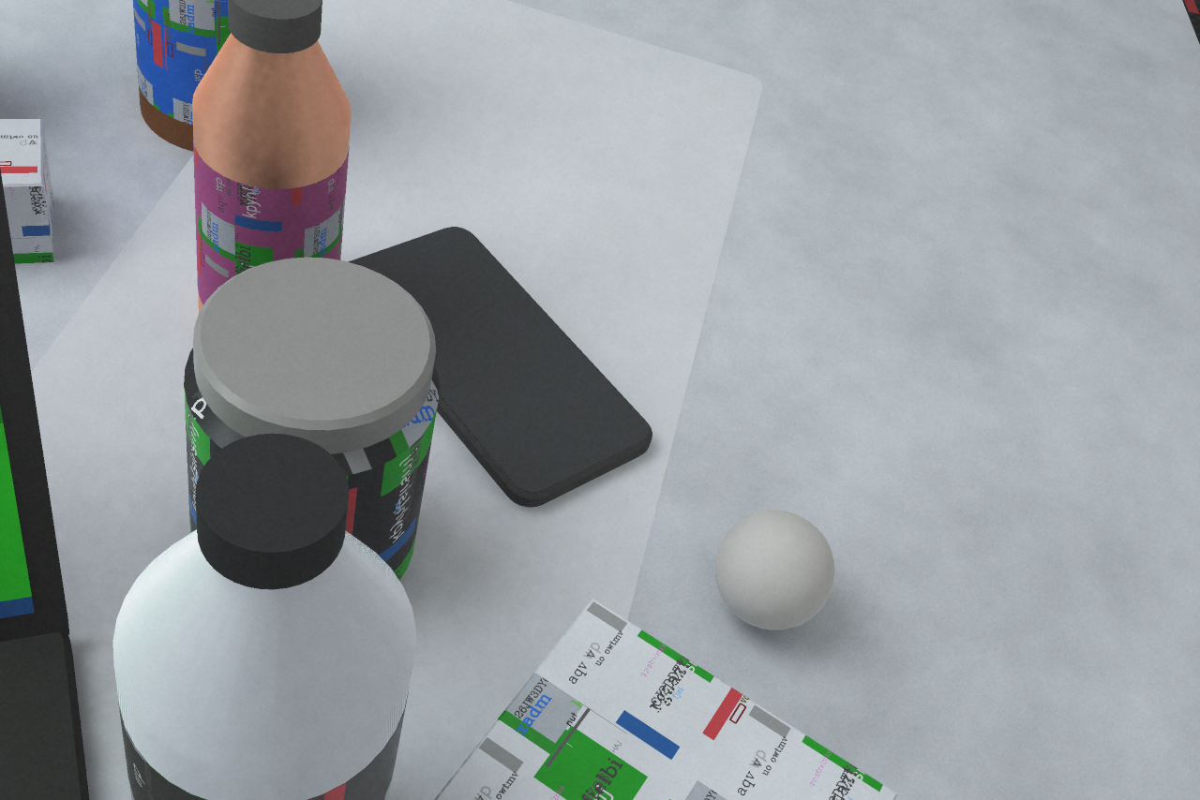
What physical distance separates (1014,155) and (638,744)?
1.509 ft

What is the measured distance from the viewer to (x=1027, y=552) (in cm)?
54.2

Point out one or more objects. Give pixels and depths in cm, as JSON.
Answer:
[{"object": "ball", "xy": [774, 570], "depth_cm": 46.3}, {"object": "phone", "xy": [512, 372], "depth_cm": 54.0}]

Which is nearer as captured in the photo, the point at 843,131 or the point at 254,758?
the point at 254,758

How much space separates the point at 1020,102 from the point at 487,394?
1.339ft

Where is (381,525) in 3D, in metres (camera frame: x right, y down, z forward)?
(-0.069, 0.040, 0.424)

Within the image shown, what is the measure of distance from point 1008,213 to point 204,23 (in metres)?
0.40

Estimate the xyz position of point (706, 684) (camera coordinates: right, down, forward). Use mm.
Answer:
(33, 88, 418)

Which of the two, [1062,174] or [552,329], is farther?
[1062,174]

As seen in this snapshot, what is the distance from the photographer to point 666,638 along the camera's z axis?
48.1 cm

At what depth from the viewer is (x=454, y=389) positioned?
528 mm

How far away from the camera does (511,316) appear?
0.56 meters

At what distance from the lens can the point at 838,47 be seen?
2.524 ft

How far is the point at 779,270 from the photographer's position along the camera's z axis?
62.8 centimetres

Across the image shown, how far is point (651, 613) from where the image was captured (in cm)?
48.7

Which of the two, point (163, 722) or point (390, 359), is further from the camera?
point (390, 359)

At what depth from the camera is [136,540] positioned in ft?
1.52
